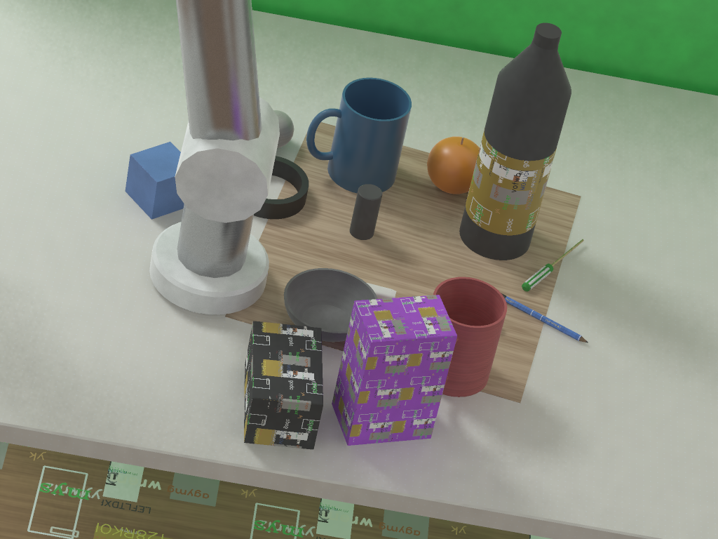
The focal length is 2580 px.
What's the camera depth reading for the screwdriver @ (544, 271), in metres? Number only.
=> 3.1
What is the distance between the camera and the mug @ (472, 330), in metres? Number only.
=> 2.9
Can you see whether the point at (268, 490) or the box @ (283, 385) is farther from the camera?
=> point at (268, 490)
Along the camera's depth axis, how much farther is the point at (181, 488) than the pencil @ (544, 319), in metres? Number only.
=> 0.8
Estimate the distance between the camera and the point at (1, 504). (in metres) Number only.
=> 3.7
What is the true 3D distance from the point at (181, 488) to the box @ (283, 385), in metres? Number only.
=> 1.1
